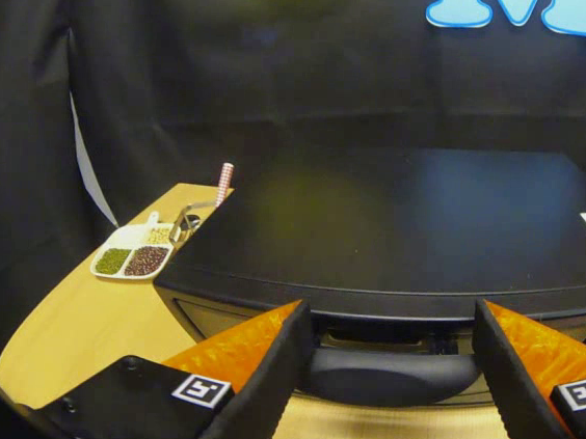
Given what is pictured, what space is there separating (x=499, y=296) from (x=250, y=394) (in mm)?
124

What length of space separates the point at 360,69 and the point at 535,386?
21.32 inches

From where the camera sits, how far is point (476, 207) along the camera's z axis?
0.671 ft

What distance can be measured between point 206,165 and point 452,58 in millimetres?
531

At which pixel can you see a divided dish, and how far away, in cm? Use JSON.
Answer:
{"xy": [132, 253], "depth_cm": 47.4}

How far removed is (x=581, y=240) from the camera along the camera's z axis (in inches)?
5.90

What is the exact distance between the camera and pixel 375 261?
0.588 feet

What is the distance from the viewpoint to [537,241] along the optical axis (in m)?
0.161

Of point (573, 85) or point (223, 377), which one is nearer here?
point (223, 377)

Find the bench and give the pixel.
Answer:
(72, 330)

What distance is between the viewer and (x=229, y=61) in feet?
1.791

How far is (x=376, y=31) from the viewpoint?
441mm

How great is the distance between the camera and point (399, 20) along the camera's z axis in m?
0.418

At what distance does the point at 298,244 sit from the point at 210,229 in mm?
67

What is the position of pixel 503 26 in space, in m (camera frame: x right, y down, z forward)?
(0.310, -0.349, 0.362)

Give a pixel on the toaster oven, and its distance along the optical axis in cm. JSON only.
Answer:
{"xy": [415, 237], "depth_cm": 19.1}

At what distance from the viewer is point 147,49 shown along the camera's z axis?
58.0 centimetres

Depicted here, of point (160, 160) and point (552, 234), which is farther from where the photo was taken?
point (160, 160)

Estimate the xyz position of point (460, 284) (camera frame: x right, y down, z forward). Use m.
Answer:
(0.081, 0.040, 0.150)

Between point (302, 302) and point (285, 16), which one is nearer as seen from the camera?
point (302, 302)

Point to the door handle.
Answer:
(388, 374)
